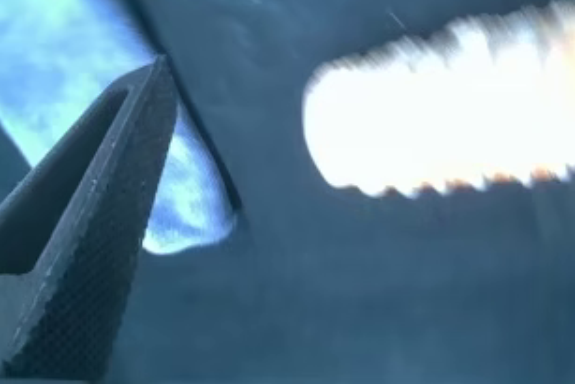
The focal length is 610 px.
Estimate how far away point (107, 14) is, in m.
0.29
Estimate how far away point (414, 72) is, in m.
0.24
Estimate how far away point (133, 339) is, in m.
0.46
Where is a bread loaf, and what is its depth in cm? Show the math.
Location: (474, 120)
Endpoints: (466, 19), (497, 179)
Apparent size = sqrt((497 - 466)**2 + (179 - 19)**2) = 163 px
True size ~ 6.8 cm
Depth = focal length * true size / apparent size = 610 * 6.8 / 163 = 25.4 cm
